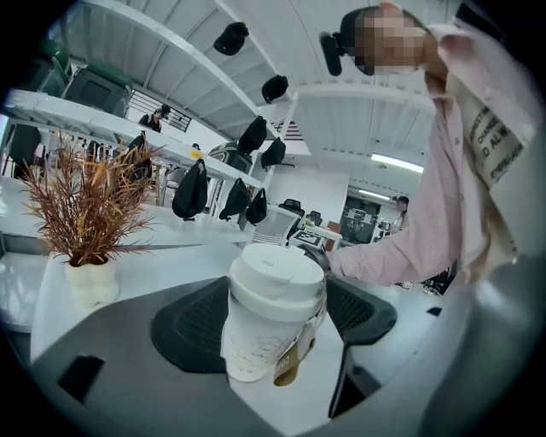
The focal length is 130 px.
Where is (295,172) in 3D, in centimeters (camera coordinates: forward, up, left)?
(447.8, 160.5, -74.2)

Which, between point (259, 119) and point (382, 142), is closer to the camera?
point (259, 119)

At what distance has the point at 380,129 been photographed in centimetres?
168.8

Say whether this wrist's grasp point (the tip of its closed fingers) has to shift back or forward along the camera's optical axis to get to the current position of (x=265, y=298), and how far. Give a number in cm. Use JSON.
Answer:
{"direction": "back", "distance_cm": 4.3}

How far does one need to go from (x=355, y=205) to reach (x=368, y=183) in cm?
98.5

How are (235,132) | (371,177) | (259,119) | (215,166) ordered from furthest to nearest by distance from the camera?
(371,177), (235,132), (259,119), (215,166)

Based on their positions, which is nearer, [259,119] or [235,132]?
[259,119]

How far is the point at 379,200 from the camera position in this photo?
4.196m

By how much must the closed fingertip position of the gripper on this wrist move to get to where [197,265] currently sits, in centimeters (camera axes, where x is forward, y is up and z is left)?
(23.5, -9.5, 24.4)

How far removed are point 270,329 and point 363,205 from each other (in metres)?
5.596

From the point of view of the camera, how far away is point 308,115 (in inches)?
83.96

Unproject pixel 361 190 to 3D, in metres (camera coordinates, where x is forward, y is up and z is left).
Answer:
(4.264, 0.994, -3.234)

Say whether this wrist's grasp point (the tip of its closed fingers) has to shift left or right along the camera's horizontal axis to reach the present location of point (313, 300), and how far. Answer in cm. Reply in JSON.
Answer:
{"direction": "right", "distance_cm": 1.8}

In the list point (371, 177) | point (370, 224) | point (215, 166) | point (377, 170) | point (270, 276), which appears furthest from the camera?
point (370, 224)

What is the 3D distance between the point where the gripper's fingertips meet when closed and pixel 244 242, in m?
0.952

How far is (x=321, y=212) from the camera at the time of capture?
419.7 centimetres

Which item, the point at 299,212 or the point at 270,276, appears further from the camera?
the point at 299,212

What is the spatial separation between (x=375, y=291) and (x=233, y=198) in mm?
683

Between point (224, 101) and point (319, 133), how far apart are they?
2723mm

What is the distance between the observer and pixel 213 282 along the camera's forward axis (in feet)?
0.229

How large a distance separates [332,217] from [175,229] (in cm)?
428.4

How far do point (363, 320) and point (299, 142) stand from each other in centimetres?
435.9

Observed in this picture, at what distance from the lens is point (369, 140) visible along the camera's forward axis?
212.5cm

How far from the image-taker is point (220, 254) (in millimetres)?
475

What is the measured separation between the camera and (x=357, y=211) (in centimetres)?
449.1

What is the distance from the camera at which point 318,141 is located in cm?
290.4

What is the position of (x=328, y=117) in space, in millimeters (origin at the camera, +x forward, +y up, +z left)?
(2013, 1926, -1019)
